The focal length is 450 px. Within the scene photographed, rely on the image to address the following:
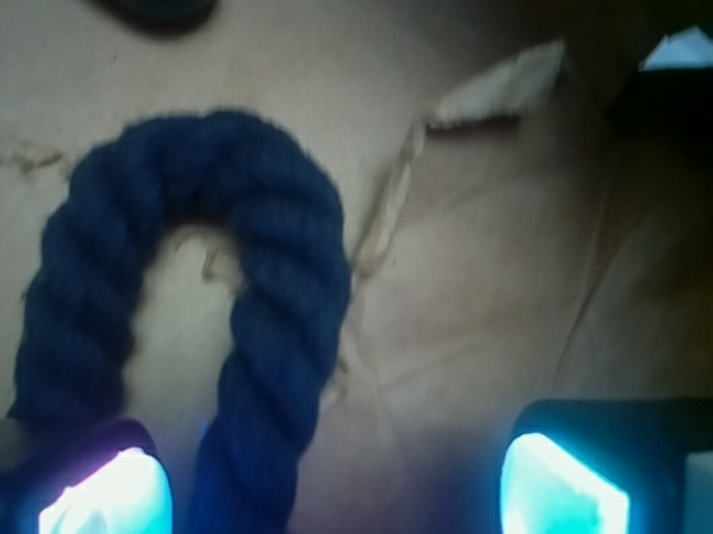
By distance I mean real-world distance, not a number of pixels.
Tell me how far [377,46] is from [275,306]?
6.7cm

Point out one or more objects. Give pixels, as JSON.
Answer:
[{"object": "rope", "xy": [254, 366]}]

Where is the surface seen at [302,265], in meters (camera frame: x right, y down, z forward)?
(-0.008, 0.000, 0.069)

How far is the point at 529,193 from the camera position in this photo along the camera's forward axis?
0.10 metres

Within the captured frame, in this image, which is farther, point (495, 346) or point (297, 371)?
point (495, 346)

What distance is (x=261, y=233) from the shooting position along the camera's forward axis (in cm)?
7.0

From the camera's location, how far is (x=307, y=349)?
0.07 m

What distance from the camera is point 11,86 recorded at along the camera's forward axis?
0.08 metres

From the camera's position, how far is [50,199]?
7.7cm

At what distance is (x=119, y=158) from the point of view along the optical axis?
0.222ft

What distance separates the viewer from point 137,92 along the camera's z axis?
3.37 inches

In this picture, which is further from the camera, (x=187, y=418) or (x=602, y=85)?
(x=602, y=85)

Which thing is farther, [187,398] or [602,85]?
[602,85]

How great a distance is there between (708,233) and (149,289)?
111 mm

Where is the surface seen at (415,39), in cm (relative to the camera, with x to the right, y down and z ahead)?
(1.3, -5.1, 10.2)

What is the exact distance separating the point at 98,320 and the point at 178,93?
0.162 feet

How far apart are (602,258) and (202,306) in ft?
0.28

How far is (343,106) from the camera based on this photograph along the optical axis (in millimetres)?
97
